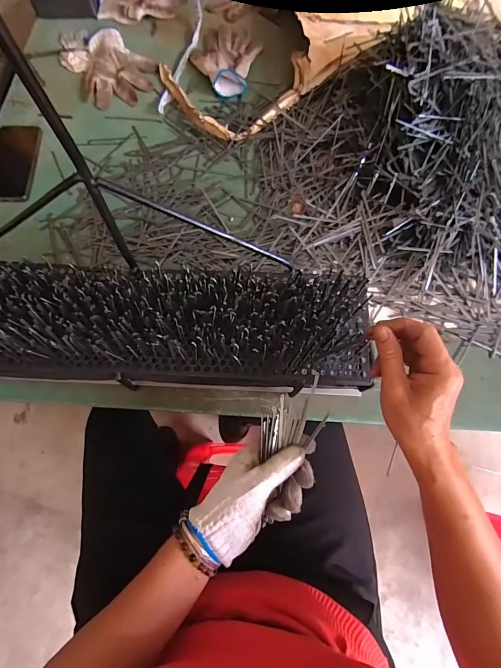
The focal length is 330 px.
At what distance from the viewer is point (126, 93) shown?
660 millimetres

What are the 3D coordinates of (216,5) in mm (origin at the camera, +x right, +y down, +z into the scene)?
(-76, -731, 742)

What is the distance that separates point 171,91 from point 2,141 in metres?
0.328

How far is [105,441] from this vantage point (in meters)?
0.612

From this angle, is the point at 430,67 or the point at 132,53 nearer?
the point at 430,67

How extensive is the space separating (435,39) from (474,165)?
0.620 ft

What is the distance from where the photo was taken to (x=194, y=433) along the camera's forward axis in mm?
1056

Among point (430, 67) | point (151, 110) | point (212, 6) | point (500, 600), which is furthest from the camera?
point (212, 6)

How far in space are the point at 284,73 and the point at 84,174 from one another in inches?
23.32

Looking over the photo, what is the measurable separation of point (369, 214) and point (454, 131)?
188mm

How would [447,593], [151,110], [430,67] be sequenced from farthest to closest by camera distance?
[151,110] > [430,67] > [447,593]

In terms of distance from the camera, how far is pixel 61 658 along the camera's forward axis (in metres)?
0.279

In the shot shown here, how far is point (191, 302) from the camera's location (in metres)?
0.395

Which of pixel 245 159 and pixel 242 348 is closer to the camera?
pixel 242 348

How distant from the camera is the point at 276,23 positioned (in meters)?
0.733

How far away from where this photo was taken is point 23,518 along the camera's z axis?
972mm

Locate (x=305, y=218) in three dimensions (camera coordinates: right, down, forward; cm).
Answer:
(9.2, -19.2, 55.7)

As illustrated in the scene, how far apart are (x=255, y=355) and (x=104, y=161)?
486 millimetres

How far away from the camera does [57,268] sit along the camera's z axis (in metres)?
0.436

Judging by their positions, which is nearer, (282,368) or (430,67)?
(282,368)

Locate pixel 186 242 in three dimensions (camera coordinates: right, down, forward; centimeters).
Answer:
(-10.6, -15.2, 55.2)

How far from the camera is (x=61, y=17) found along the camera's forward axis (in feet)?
2.383

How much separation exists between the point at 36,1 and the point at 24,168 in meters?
0.400
